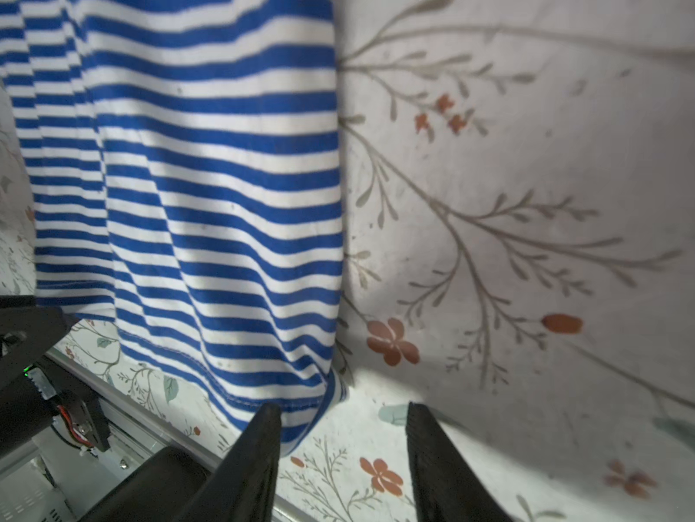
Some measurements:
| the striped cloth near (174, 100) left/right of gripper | left |
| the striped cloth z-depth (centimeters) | 9.3 |
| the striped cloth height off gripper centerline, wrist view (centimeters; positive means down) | -8.8 |
